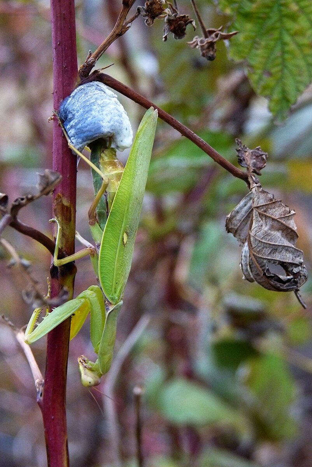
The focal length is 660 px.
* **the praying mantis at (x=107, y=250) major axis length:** 7.9 centimeters
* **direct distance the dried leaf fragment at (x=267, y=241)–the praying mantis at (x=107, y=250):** 4.4 centimeters
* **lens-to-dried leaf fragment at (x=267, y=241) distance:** 16.6 centimeters
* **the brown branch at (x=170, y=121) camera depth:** 15.4 centimeters
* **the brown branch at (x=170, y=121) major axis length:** 4.3 centimeters
